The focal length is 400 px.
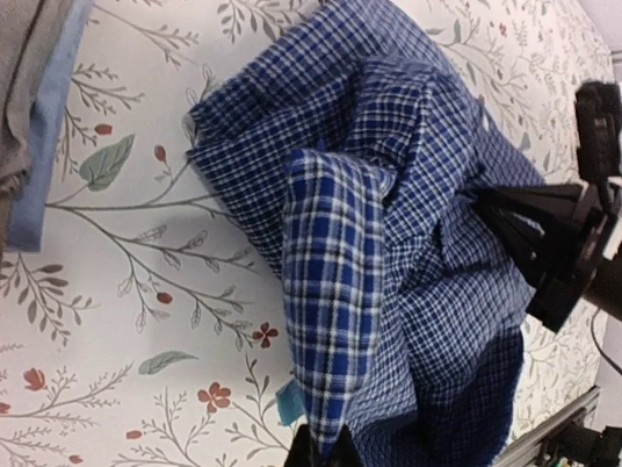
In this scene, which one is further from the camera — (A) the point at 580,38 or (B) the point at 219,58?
(A) the point at 580,38

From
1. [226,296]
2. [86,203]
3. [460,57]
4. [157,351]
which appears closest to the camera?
[86,203]

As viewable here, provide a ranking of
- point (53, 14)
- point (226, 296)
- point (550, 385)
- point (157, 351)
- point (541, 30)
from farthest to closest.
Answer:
point (550, 385)
point (541, 30)
point (226, 296)
point (157, 351)
point (53, 14)

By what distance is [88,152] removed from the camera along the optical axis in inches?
6.42

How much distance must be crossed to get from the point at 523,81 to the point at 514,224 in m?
0.219

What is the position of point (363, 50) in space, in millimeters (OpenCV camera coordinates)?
(31, -110, 219)

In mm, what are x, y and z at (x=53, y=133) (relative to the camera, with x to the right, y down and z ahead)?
(-98, -38, 126)

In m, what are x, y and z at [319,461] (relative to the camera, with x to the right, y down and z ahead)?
(0.002, 0.049, 0.075)

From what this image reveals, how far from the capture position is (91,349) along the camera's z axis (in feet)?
0.546

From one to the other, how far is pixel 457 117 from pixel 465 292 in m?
0.112

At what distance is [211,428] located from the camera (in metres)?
0.202

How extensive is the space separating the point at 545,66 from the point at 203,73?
43.1 centimetres

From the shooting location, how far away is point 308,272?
8.6cm

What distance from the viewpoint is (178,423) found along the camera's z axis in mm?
191

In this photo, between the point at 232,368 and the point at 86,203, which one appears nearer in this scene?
the point at 86,203

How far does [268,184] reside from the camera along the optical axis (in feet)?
0.637

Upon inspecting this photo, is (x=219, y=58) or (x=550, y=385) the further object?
(x=550, y=385)

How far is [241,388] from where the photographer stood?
211 mm

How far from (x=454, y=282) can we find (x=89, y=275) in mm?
206

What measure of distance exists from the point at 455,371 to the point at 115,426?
0.203 meters

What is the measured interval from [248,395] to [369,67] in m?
0.191

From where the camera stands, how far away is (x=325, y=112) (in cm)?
19.2

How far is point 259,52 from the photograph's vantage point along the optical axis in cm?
20.7
